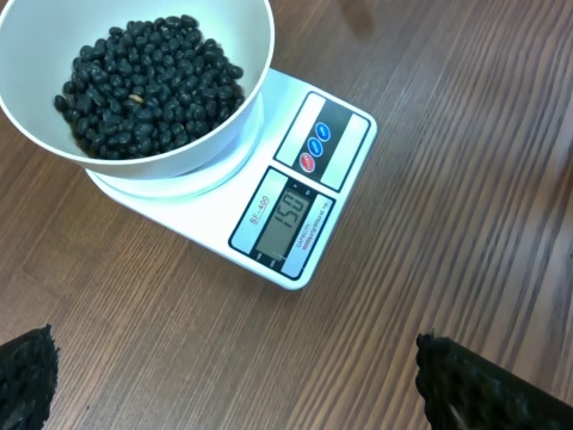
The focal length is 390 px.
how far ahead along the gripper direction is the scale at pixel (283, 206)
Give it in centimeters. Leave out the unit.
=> 18.5
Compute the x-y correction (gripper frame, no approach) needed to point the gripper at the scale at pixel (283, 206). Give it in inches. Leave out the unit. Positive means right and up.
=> (1.1, -1.8)
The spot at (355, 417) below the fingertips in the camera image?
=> yes
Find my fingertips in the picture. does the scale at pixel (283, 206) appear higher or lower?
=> higher
